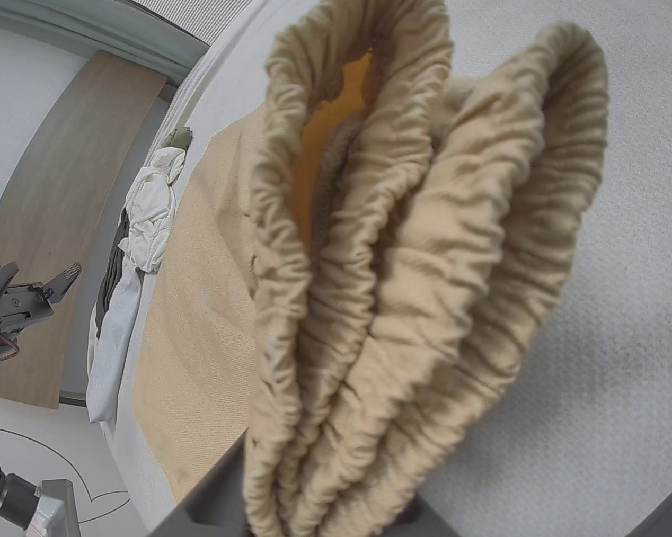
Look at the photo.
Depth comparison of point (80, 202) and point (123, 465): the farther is point (80, 202).
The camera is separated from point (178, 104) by 78.4 cm.
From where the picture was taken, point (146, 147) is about 93.4 cm away.
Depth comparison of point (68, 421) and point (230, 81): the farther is point (68, 421).
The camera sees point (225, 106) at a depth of 33.3 cm.
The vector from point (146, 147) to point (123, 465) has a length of 115.8 cm.
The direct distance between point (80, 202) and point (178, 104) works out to 50.2 cm.
